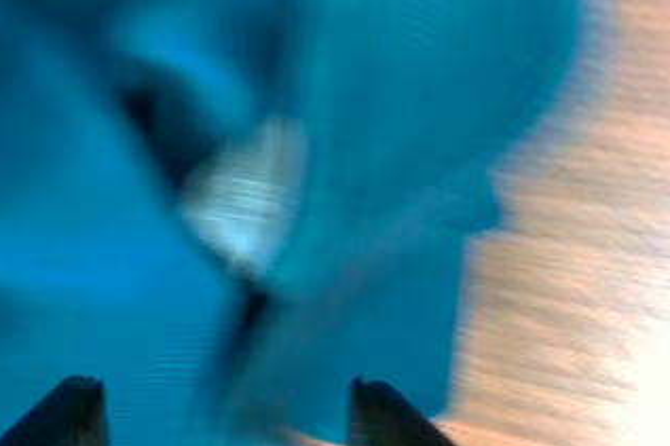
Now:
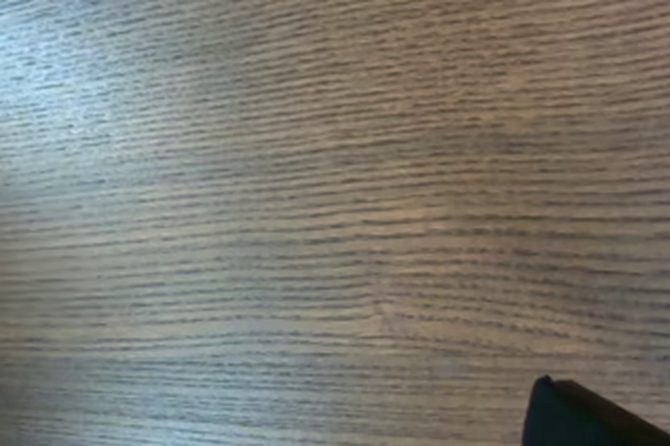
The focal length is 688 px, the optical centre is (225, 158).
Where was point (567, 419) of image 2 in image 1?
on the gripper
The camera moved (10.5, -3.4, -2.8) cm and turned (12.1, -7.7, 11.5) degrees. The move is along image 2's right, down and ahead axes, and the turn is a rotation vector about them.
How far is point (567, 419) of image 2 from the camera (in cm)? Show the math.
Same point in image 1: it moves with the camera, so can't triangulate
Depth ≈ 8.4 cm
